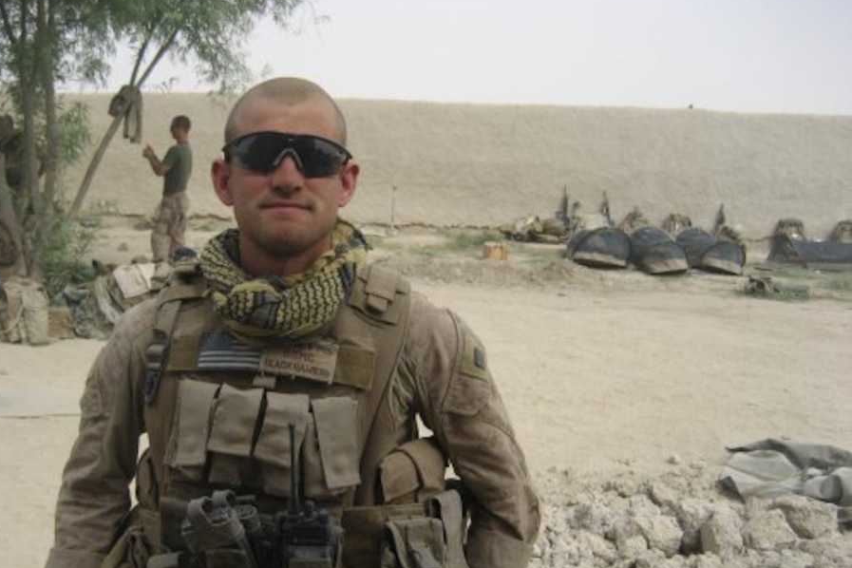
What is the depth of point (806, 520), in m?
3.771
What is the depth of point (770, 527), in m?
3.660
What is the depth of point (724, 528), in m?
3.623
